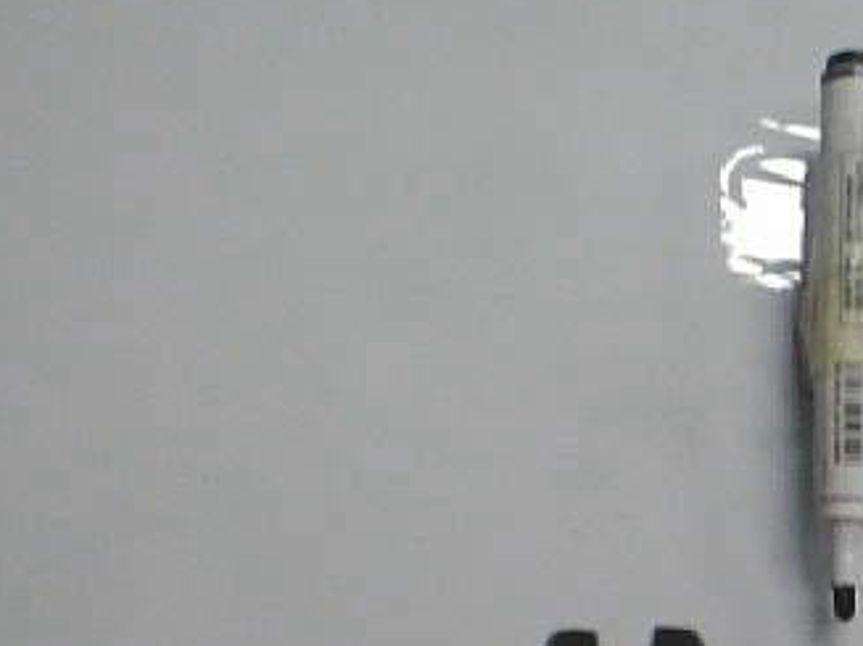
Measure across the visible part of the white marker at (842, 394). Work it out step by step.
True size ≈ 13.9 cm
Opposite edges: (837, 615), (850, 51)
Apparent size = sqrt((850 - 837)^2 + (615 - 51)^2) = 564 px
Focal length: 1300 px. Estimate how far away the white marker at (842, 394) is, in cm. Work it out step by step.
Distance from the camera = focal length * true size / apparent size = 1300 * 13.9 / 564 = 32.0 cm
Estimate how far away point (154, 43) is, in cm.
37.1
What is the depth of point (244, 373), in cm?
33.3
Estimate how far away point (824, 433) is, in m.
0.305
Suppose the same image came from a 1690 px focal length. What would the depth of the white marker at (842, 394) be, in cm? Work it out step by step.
Distance from the camera = focal length * true size / apparent size = 1690 * 13.9 / 564 = 41.7 cm
